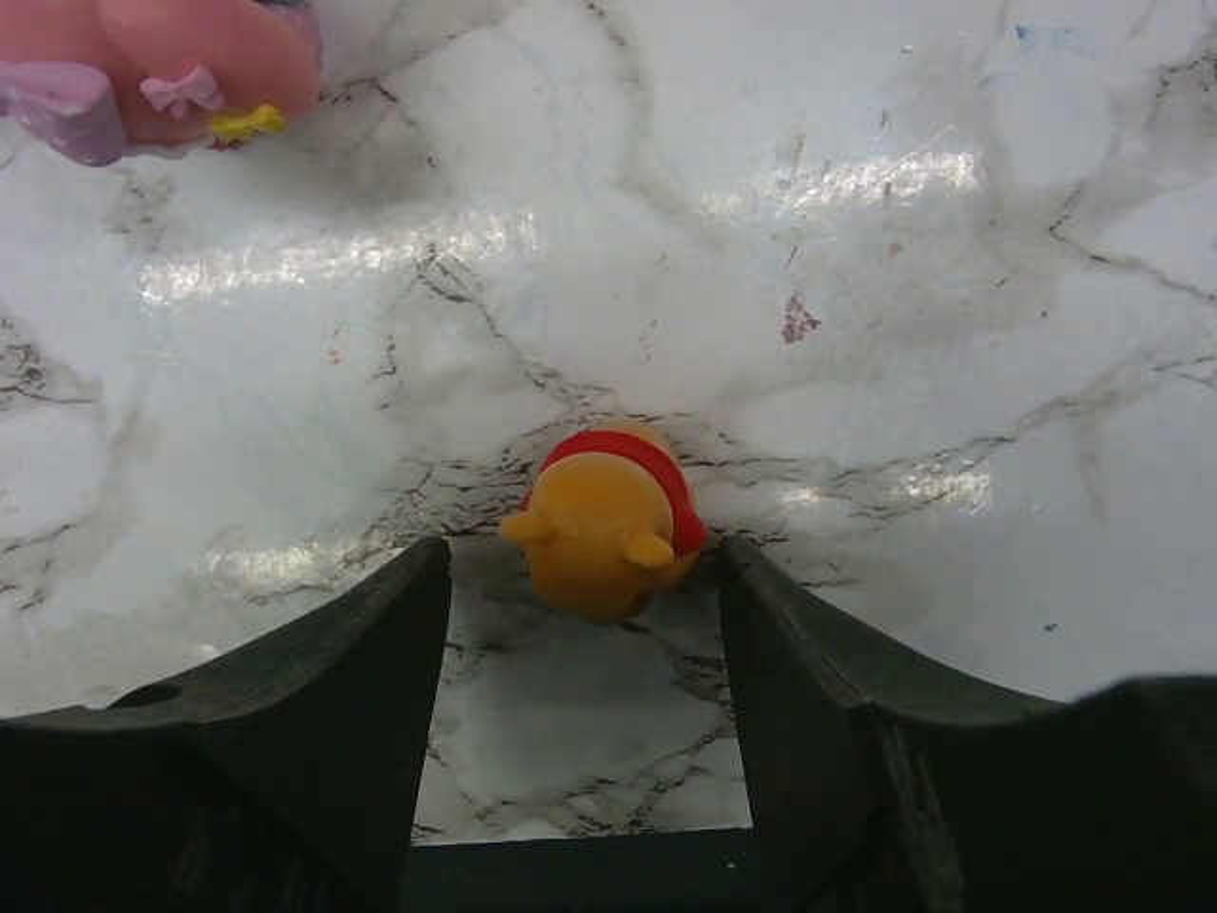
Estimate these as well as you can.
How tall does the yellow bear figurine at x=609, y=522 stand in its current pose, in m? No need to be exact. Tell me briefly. It's 0.04 meters tall.
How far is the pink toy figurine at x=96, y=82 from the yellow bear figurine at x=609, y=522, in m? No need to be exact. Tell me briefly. It comes to 0.09 meters.
